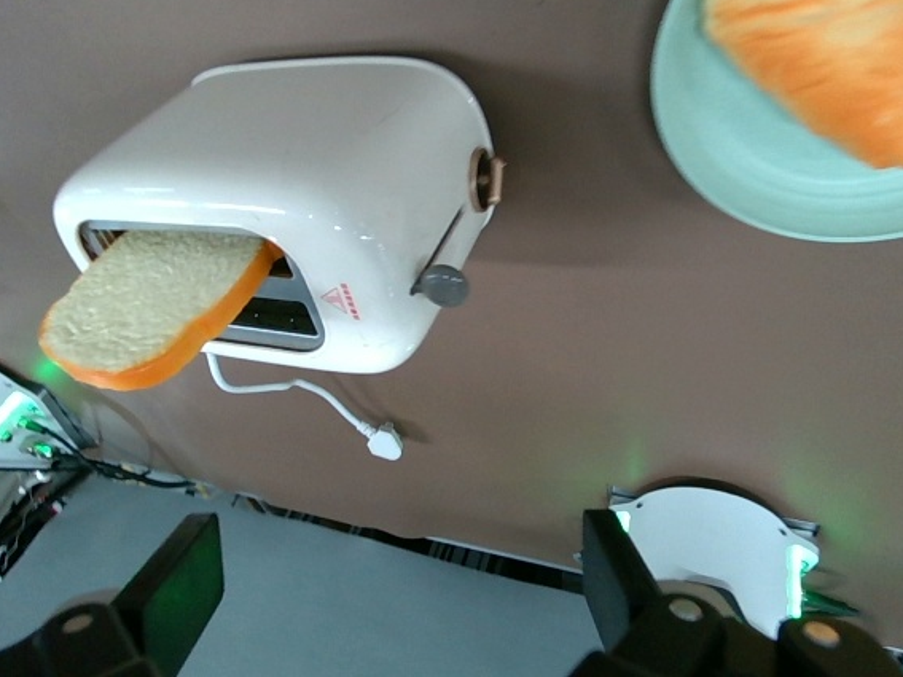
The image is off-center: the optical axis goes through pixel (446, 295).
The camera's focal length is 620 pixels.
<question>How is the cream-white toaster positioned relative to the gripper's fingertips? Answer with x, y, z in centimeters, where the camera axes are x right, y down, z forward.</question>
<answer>-5.5, -12.2, 14.1</answer>
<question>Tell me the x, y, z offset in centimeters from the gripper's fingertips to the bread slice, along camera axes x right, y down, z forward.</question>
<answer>-13.5, -4.9, 14.5</answer>
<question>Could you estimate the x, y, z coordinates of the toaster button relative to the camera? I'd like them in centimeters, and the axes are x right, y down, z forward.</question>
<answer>-0.1, -0.6, 29.6</answer>
